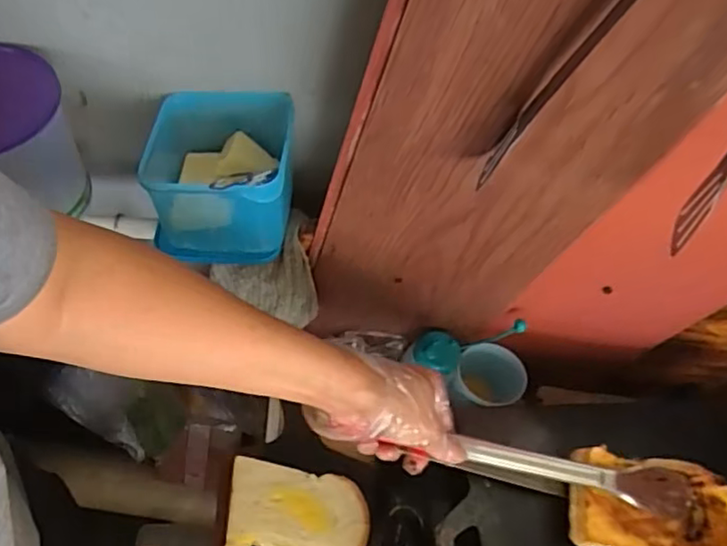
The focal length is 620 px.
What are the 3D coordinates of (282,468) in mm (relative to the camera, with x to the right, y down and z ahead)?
(-93, 221, 675)

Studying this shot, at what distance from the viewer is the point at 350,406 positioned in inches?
19.31

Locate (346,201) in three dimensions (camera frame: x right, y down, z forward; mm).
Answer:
(-18, -59, 529)

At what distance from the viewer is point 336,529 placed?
65.7 cm

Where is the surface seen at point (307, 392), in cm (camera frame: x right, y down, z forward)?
(-4.6, 9.5, 48.1)

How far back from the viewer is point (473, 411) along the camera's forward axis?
65.7cm

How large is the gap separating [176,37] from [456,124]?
10.91 inches

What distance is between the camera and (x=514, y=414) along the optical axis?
2.170ft

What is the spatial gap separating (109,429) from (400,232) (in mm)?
556

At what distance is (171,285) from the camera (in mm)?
421

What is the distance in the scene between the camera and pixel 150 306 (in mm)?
411

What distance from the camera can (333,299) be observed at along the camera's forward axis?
669mm

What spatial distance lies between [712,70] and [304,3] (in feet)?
0.994

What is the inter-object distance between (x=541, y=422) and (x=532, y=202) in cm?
26.1

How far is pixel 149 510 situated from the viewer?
1099 mm

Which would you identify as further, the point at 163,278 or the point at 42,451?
the point at 42,451

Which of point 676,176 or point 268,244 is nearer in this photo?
point 676,176

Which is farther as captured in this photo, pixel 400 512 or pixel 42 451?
pixel 42 451

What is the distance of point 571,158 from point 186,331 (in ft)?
0.977

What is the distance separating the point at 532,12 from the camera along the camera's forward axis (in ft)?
1.215

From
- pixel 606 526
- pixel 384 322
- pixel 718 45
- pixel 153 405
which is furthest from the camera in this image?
pixel 153 405

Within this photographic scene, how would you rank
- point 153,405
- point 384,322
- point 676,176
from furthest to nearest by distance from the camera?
1. point 153,405
2. point 384,322
3. point 676,176
